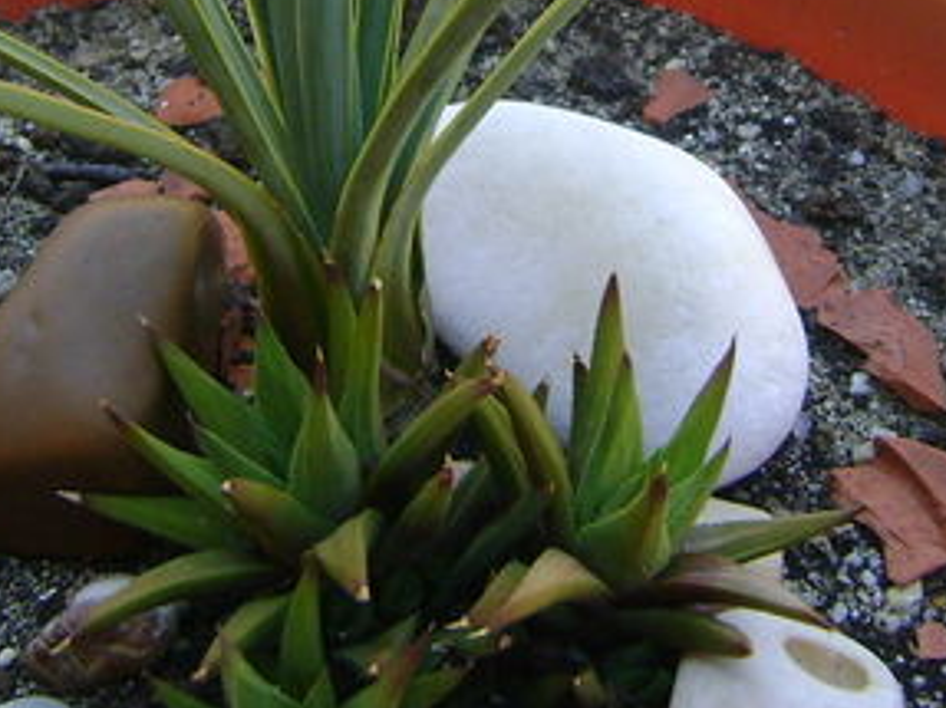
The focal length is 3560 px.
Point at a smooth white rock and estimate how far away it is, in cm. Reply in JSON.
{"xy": [627, 232], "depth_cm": 70.3}
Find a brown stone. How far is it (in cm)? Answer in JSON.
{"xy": [60, 383], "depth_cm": 67.9}
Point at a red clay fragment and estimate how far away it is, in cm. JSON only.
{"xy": [927, 505], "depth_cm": 70.2}
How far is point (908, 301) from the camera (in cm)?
74.7
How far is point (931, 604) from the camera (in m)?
0.69
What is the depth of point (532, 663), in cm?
65.7
